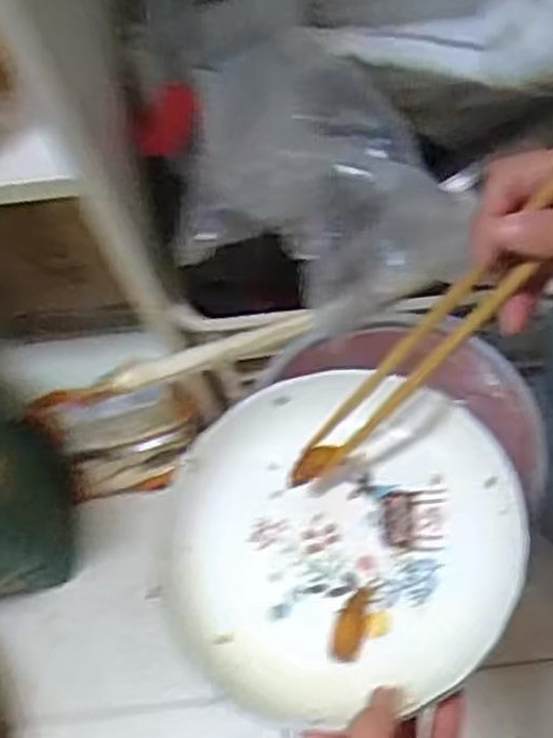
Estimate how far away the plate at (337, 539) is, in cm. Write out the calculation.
Edge pixels: (163, 548), (530, 548)
Actual size ~ 19.3 cm
Apparent size = 530 - 163 = 367 px
Focal length ~ 840 px
Distance from the camera = focal length * actual size / apparent size = 840 * 19.3 / 367 = 44.2 cm
